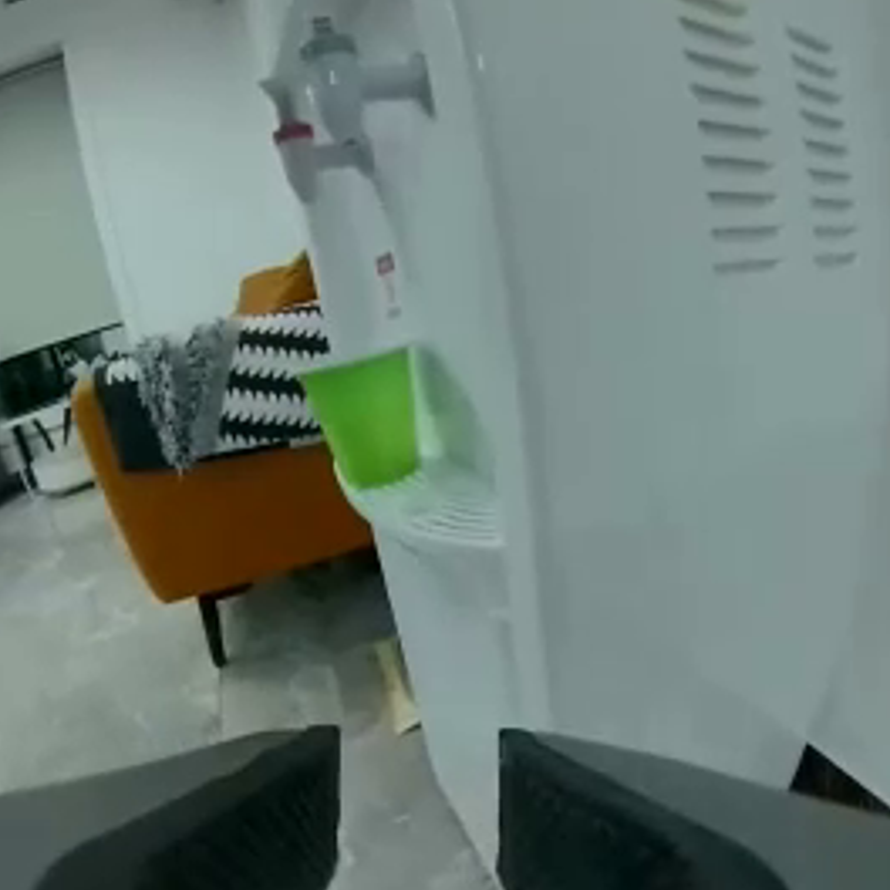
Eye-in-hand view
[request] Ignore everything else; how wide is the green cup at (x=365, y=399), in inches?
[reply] 1.9 inches.
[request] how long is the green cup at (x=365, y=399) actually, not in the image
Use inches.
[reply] 2.8 inches.
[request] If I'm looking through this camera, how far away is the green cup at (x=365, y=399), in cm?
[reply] 26.6 centimetres.
